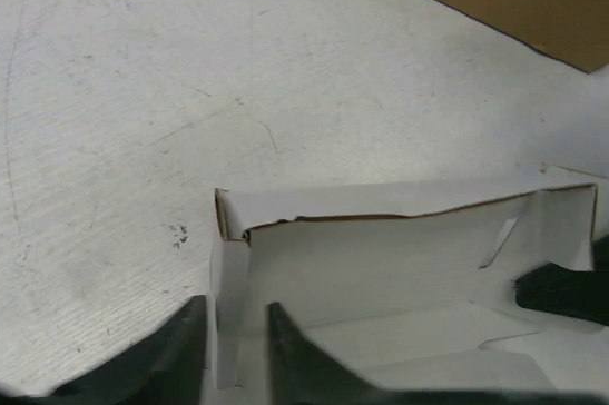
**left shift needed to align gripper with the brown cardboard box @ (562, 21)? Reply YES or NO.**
NO.

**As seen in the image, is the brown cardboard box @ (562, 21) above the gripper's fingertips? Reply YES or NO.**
YES.

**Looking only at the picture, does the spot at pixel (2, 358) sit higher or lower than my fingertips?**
The spot at pixel (2, 358) is lower in the picture.

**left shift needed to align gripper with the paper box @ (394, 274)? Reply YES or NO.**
NO.

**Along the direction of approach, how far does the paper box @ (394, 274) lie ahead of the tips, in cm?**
Roughly 4.4 centimeters ahead of the tips.

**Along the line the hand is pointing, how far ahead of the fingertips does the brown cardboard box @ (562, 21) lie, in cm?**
Close to 18.8 centimeters.

